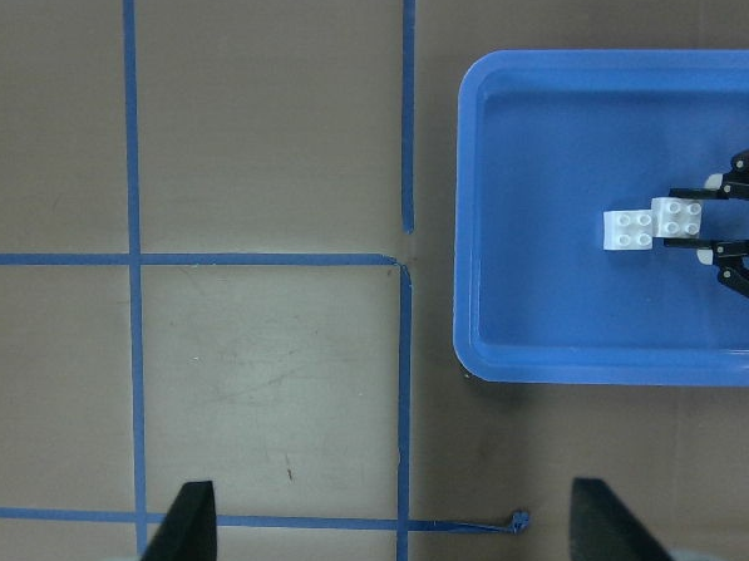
> Estimate the sideways and vertical offset of the tray seen at (548,149) from the gripper's line of sight. Report lengths in centimeters.
The offset is 15.3cm right and 12.7cm up.
> Compute the depth of the tray seen at (548,149) in camera coordinates. Report lengths in centimeters.
The tray seen at (548,149) sits about 49.3cm away.
